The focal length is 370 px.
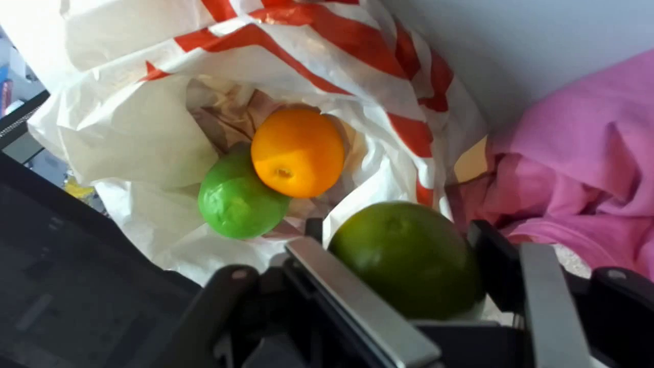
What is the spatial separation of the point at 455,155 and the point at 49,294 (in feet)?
3.165

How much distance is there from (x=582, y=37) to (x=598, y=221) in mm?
110

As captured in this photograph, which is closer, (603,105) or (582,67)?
(603,105)

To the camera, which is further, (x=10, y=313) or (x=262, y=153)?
(x=10, y=313)

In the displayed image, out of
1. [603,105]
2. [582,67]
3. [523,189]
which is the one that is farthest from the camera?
[523,189]

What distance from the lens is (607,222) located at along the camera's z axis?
0.226 m

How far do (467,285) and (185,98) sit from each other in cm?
23.3

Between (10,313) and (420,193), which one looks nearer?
(420,193)

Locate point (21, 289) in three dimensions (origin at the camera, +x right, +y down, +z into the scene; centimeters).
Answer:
(-67.0, 22.5, 81.8)

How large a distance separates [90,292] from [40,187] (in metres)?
0.278

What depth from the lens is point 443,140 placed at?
246 millimetres

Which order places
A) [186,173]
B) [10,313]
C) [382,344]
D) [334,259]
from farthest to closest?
[10,313] > [186,173] > [334,259] > [382,344]

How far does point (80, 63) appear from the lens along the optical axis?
0.269m

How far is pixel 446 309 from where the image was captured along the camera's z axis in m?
0.123

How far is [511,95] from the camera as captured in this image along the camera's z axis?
0.253 meters

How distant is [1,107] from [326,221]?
248.3 cm

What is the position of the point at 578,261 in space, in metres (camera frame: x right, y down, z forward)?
(0.158, 0.048, 0.238)

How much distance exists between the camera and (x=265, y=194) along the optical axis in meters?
0.311

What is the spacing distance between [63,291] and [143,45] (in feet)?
2.778

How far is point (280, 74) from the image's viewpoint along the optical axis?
0.234 m

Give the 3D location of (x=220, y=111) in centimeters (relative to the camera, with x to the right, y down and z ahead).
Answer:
(-9.1, -6.3, 31.5)

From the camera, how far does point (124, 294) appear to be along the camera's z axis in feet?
3.093

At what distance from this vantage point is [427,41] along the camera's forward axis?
0.243m
